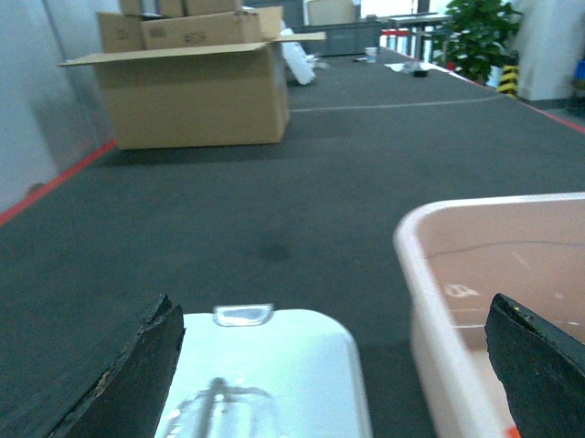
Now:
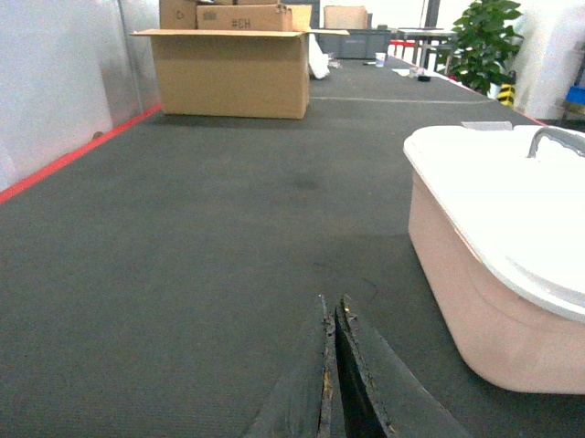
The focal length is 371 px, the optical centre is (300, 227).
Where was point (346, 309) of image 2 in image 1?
on the gripper
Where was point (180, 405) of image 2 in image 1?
out of view
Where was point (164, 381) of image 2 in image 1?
out of view
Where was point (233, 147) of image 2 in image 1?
[191, 194]
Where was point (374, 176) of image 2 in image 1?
[363, 229]
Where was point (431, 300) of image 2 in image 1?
out of view
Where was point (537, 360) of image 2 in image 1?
out of view
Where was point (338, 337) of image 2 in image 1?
on the gripper
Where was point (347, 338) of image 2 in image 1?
on the gripper
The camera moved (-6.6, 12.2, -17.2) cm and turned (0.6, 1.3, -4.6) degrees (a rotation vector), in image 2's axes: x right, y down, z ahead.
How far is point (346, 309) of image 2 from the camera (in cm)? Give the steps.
In image 1: it moves with the camera, so can't triangulate
Depth by eye ≈ 9.1 cm
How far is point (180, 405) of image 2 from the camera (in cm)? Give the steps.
In image 1: out of view, so can't triangulate
Depth by eye ≈ 31.3 cm
